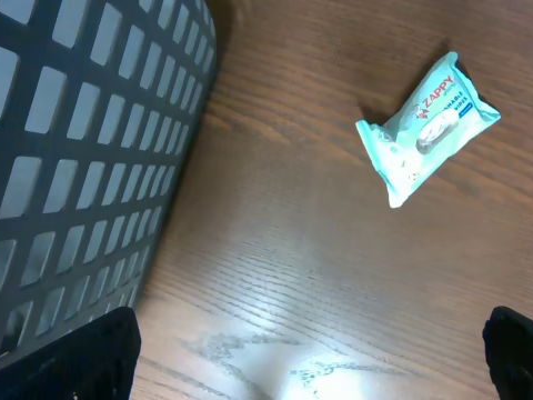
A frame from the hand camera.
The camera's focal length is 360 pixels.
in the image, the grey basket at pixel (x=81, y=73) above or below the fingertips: above
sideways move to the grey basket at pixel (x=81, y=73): left: 0.100 m
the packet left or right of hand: right
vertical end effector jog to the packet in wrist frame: up: 0.005 m
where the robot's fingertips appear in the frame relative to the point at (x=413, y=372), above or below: above
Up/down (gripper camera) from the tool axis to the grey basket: up
